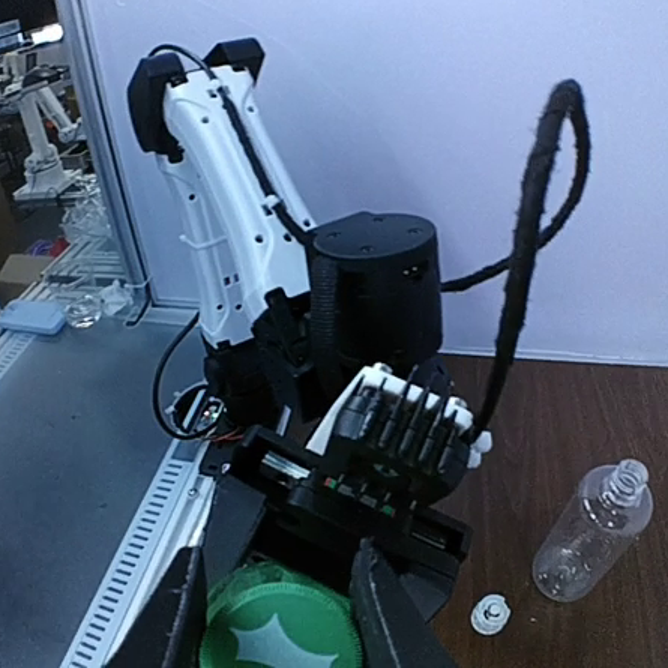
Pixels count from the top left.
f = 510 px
Would a rightward sideways sweep of the gripper, in the camera's view, be the direction that could clip the white cap near (491, 614)?
Answer: Yes
If you tore the picture into two strips with a vertical tear separating the white cap near (491, 614) from the bottle near (608, 511), which strip would the bottle near (608, 511) be on, the right or left strip?
Answer: Right
If you slide a sheet of paper up over the printed photo from its bottom edge, which of the bottle near (608, 511) or the white cap near (491, 614) gets hidden first?
Answer: The white cap
If the gripper closed right now aiming at the bottle near (608, 511), on which side of the gripper, from the camera's view, would the bottle near (608, 511) be left behind, right or left?
Answer: Right
